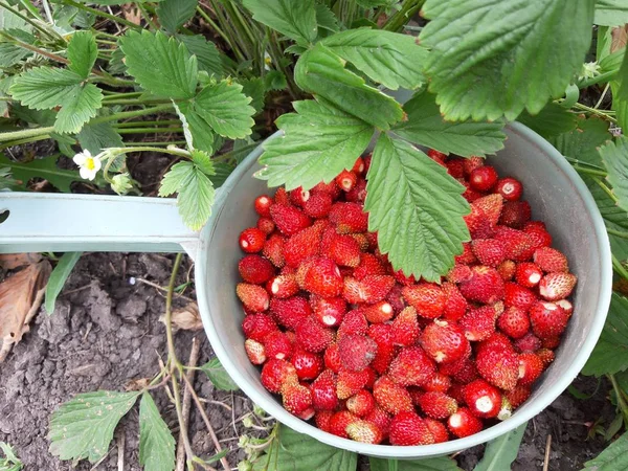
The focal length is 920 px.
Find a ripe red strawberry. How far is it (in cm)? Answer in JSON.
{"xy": [444, 341], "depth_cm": 32.3}
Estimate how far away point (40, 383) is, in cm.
40.8
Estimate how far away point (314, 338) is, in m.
0.34
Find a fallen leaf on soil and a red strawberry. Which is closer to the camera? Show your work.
Fallen leaf on soil: at (187, 318), depth: about 41.8 cm
Red strawberry: at (367, 289), depth: about 33.6 cm
Depths: 33.6 < 41.8
Closer: red strawberry
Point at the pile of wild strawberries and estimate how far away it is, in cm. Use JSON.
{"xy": [394, 317], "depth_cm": 33.8}
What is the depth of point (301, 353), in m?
0.34
